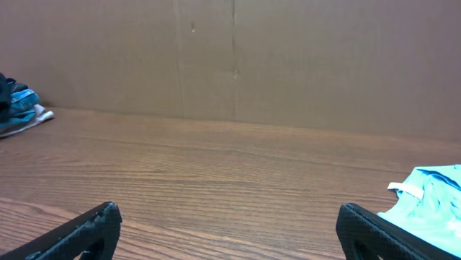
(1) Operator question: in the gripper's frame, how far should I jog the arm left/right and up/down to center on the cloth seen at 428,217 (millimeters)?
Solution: right by 283 / down by 179
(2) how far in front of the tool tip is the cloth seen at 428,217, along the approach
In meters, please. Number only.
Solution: 0.178
